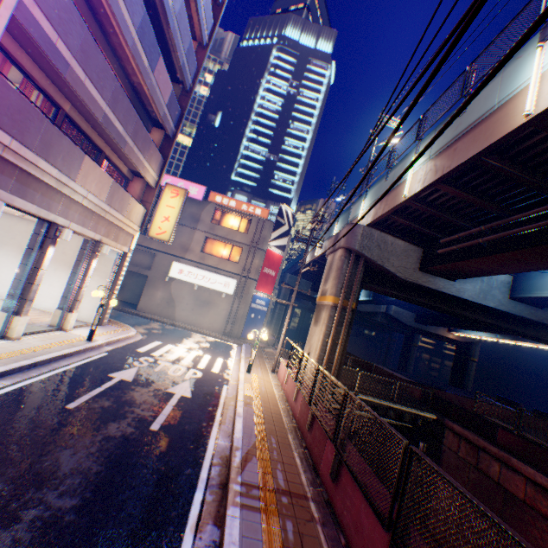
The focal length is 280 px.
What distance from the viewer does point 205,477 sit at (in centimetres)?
568

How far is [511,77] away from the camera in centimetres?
736

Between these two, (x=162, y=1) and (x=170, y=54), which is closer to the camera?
(x=162, y=1)

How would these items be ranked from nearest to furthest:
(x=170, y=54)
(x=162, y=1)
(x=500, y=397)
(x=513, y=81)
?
(x=513, y=81)
(x=162, y=1)
(x=170, y=54)
(x=500, y=397)

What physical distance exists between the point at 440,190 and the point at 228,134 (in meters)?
55.5

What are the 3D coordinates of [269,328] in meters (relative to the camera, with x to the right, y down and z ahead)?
(-0.71, 8.10, 40.78)

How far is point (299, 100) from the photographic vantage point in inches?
2329

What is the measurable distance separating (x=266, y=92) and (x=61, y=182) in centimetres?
6091

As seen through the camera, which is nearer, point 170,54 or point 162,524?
point 162,524

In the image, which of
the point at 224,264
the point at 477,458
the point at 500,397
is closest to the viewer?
the point at 477,458

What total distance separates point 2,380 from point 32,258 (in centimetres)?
449

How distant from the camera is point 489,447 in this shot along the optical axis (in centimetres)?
1336

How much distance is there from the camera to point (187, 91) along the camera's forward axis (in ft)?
54.5

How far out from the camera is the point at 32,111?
743 cm

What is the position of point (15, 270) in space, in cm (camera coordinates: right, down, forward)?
(-1393, -21, 1488)

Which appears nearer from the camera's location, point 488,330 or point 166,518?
point 166,518

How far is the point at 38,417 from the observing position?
6.01 m

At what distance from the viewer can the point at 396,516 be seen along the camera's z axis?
3542mm

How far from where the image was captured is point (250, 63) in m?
58.9

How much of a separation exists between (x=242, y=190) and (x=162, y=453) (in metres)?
54.2

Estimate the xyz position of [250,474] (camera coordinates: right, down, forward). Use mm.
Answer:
(-504, 4253, 5849)

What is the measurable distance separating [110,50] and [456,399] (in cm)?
3092

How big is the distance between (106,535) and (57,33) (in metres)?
11.4
